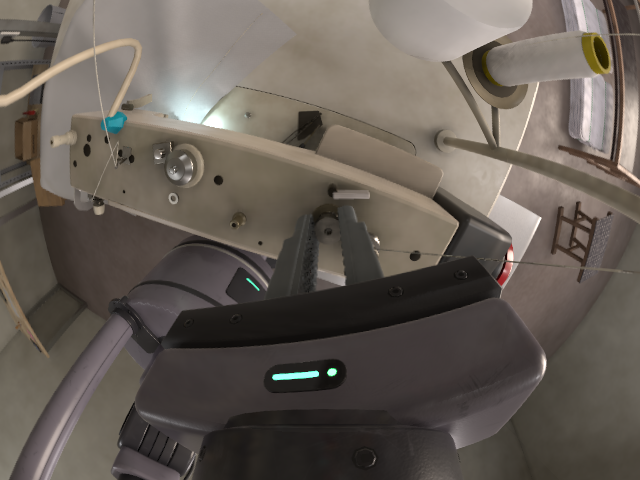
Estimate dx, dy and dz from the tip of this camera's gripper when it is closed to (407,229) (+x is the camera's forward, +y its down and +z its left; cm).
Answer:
(1.1, 0.3, -6.7)

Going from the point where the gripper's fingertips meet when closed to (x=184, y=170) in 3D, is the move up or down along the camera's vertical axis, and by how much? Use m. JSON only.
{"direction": "up", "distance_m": 0.041}

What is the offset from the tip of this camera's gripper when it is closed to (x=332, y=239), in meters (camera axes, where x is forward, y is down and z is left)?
(-0.007, 0.011, -0.003)

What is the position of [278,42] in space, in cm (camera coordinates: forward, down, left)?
(29.7, -31.3, 6.6)

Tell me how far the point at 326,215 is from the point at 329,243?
0.02 metres

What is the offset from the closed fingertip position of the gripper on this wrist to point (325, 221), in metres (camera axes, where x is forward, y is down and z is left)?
(-0.013, -0.002, 0.002)

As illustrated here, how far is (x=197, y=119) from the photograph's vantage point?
1.145 feet

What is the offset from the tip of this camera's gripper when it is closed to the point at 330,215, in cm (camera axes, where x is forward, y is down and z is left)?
(-0.6, -0.6, -0.2)

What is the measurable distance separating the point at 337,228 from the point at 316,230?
15 millimetres

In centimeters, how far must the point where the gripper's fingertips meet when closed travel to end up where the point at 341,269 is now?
4.9

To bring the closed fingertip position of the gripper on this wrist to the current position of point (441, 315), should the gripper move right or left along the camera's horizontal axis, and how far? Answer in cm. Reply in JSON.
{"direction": "right", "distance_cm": 2.4}

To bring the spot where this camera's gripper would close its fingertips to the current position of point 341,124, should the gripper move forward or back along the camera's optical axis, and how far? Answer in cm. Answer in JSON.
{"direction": "forward", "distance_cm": 17.3}

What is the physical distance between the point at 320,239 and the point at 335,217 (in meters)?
0.02

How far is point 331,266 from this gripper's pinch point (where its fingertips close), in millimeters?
44

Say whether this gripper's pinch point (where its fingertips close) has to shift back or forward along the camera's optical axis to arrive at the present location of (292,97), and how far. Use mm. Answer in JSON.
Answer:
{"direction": "forward", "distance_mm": 156}

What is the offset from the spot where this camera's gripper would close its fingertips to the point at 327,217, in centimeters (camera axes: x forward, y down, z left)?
(-0.7, -0.5, 0.1)

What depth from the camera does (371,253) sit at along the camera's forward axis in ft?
0.36

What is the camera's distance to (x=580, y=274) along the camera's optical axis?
96.9cm

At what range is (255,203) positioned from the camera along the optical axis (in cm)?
18.8

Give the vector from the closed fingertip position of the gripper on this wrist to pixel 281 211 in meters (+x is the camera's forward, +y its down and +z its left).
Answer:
(0.005, -0.011, 0.036)
